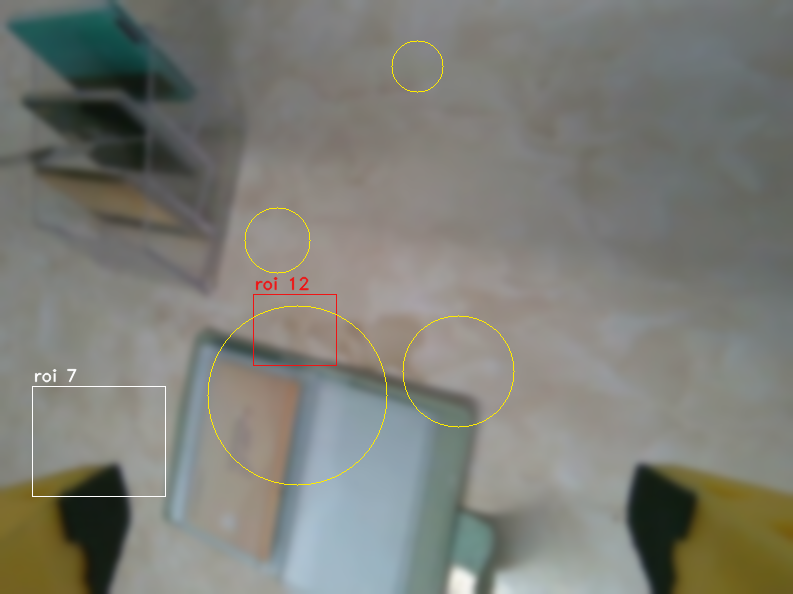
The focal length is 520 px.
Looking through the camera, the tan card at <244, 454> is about 24.9 centimeters away.
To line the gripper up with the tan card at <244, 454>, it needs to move 6.3 centimeters left.
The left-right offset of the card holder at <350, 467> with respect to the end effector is 1.1 centimeters left.
